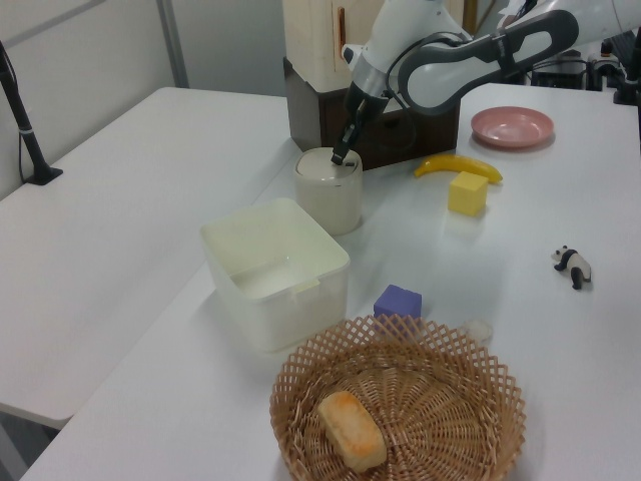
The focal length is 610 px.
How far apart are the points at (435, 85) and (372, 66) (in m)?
0.15
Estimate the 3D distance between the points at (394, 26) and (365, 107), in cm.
15.5
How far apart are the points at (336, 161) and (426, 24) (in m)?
0.32
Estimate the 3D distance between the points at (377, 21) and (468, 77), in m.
0.19
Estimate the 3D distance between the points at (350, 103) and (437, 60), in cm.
22.1
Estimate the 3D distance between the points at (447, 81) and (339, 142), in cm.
26.3
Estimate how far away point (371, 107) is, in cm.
106.3
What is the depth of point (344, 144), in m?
1.10
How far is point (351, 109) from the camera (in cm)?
107.8
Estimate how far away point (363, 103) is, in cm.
105.9
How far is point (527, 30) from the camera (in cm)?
83.7
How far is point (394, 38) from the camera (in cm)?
96.5
